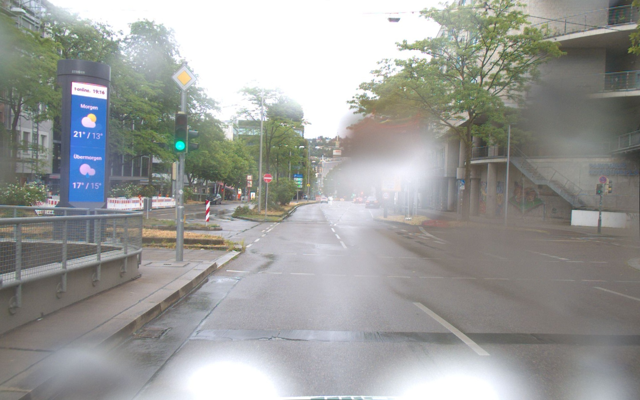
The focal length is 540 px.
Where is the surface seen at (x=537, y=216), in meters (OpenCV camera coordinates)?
(16.58, 1.47, 42.10)

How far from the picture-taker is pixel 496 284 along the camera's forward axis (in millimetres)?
10672

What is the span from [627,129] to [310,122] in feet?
83.3

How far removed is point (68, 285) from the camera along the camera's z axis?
652cm

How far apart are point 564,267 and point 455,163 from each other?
172 ft

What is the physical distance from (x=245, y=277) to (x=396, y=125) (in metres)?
33.8

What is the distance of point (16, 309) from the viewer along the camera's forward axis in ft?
17.9

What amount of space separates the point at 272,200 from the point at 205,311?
46.8 meters

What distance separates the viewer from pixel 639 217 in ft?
114

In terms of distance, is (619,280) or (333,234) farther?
(333,234)

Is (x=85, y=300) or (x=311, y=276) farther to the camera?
(x=311, y=276)

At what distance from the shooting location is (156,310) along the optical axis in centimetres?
697

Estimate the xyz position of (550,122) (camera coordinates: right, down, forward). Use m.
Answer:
(20.88, -6.60, 49.89)

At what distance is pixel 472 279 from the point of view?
11.2 m

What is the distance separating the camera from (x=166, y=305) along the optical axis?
24.8 feet

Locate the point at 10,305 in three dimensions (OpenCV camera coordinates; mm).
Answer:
(-3172, 1047, 5430)

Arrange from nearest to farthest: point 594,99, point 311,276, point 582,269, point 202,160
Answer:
point 311,276
point 582,269
point 594,99
point 202,160

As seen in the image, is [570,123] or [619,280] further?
[570,123]

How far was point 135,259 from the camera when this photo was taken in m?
8.98

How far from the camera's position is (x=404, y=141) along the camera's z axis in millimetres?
40636

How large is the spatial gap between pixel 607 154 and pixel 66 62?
3558 cm

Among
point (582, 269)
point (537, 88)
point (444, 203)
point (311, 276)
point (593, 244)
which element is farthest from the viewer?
point (444, 203)

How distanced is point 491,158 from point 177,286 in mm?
40178
